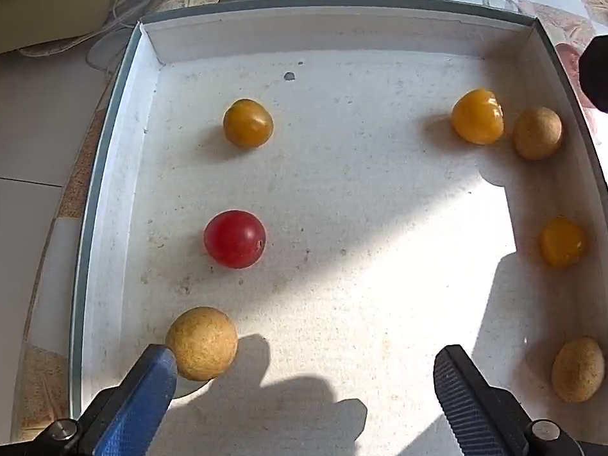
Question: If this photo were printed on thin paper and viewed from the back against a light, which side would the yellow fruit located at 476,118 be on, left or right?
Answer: left

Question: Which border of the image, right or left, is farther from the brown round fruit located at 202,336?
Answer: right

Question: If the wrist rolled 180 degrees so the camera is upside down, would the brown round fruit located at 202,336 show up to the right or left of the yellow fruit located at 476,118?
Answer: right

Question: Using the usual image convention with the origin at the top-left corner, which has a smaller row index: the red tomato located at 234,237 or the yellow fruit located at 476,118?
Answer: the yellow fruit

